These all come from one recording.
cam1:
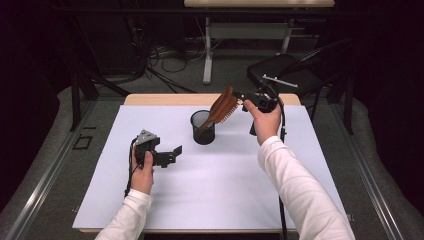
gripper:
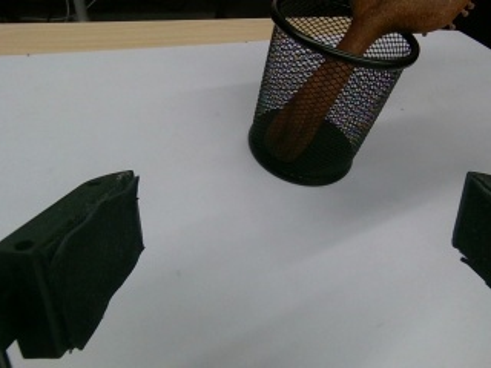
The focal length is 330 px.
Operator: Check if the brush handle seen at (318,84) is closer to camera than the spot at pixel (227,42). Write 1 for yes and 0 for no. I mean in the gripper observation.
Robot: 1
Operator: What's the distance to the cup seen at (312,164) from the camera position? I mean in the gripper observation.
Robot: 22.4 cm.
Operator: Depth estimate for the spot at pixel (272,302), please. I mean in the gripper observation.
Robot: 17.5 cm.
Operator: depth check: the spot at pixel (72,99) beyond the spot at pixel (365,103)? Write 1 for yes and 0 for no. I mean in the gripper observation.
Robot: 1
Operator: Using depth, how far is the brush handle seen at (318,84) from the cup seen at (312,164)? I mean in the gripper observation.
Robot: 6.1 cm.
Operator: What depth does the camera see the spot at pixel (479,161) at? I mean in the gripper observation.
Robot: 28.5 cm.
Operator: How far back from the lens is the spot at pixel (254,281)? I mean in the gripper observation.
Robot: 18.2 cm.
